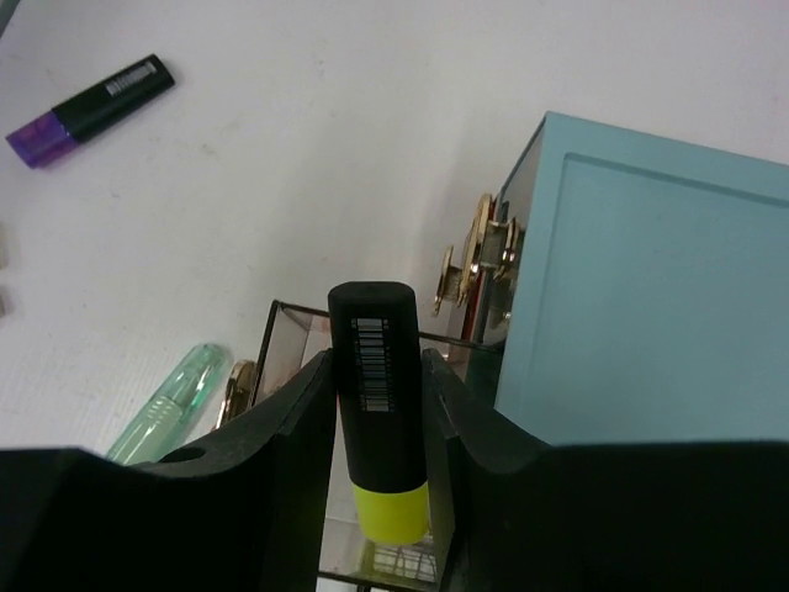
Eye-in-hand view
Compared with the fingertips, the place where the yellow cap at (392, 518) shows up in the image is lower.
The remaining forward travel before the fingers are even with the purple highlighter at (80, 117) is 19.9 cm.
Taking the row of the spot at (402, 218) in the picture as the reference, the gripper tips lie below it.
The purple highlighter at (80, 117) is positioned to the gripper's left.
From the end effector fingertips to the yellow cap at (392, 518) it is 5.6 cm.
